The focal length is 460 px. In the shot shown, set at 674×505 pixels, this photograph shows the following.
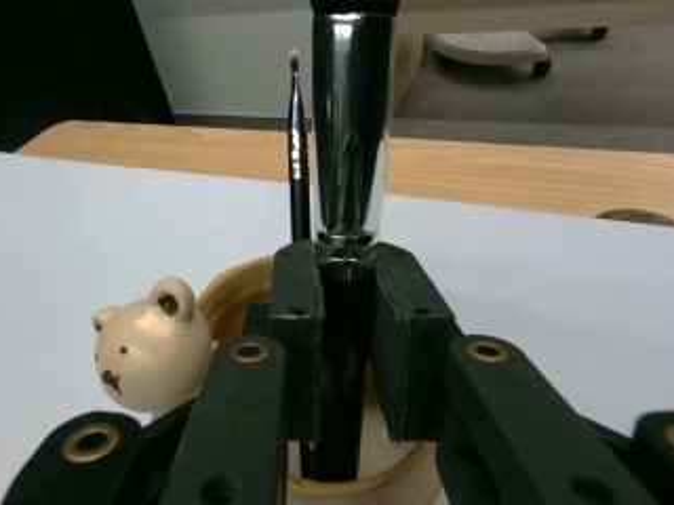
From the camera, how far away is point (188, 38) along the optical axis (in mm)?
1392

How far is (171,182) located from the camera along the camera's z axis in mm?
327

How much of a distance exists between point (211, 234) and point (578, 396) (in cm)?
20.6

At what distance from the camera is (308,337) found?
74 millimetres

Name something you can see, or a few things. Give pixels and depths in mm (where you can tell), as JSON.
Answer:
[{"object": "thicker brush", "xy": [348, 137], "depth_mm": 84}, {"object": "thin dark brush", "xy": [298, 156]}]

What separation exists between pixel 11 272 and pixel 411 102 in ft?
5.049

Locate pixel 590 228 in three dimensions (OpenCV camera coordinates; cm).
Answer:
(12.6, -1.2, 23.9)

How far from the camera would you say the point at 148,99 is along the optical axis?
4.622 feet

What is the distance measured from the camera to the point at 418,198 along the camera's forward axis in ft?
0.903

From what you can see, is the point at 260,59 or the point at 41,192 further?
the point at 260,59

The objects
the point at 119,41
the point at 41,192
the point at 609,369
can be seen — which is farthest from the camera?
the point at 119,41

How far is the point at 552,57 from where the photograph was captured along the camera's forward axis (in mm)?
1708

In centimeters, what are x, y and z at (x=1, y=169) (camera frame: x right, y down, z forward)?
(-30.1, -7.5, 38.5)

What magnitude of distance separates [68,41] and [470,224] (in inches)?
56.88

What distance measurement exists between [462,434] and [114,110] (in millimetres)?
1565

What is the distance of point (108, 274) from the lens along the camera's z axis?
0.866ft

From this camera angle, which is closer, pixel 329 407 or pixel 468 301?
pixel 329 407

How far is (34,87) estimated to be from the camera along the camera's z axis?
1229 mm
